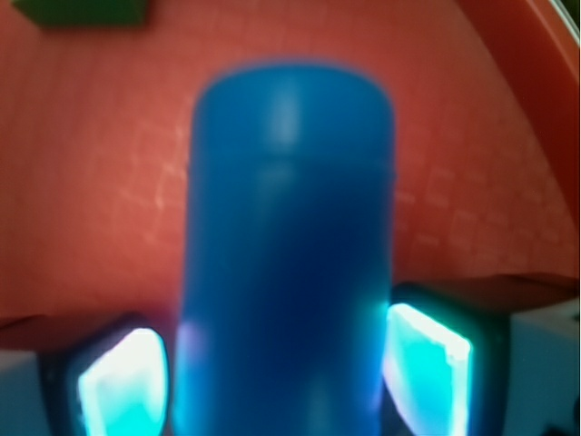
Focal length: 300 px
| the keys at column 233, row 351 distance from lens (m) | No keys in view |
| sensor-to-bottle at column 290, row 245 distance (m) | 0.055 |
